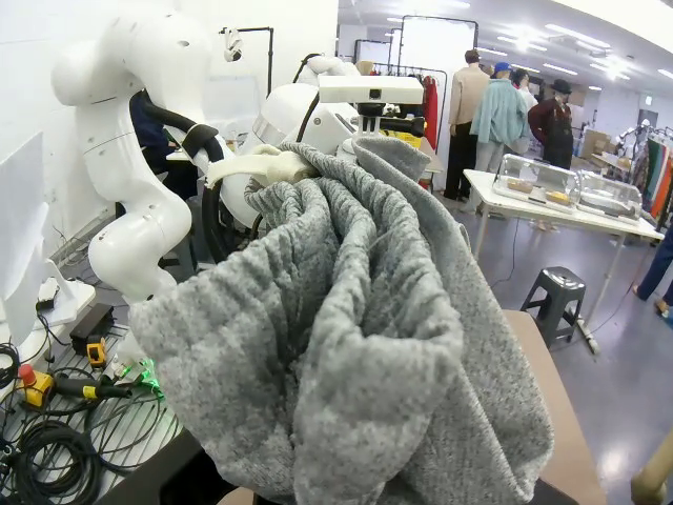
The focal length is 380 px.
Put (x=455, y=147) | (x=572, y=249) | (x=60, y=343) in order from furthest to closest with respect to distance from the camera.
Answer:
(x=455, y=147) > (x=572, y=249) > (x=60, y=343)

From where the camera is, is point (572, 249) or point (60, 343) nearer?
point (60, 343)

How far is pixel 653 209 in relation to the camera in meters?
3.292

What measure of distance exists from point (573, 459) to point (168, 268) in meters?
2.267

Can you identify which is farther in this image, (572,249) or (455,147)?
(455,147)

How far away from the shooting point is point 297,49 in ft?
11.332

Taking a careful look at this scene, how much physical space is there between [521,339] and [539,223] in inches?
138.10

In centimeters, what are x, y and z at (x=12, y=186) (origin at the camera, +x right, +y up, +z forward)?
(-69.5, 15.9, 58.8)

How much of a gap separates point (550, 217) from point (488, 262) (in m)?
1.401

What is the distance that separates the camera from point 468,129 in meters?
3.760

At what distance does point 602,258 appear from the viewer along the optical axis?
123.17 inches

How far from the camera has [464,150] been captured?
151.85 inches

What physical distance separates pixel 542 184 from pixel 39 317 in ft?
6.837

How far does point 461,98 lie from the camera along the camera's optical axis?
363.8 cm

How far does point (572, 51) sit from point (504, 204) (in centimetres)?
520.9

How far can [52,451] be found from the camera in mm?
536

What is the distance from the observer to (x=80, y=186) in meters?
2.744

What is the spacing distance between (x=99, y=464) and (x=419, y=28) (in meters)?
4.653

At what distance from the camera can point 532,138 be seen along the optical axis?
12.423 feet

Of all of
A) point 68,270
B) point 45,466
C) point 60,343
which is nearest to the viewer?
point 45,466

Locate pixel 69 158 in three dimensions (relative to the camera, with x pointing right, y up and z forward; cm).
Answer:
(-221.3, 85.1, 253.1)

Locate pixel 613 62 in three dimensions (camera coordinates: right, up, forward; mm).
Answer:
(4373, 3147, 4297)
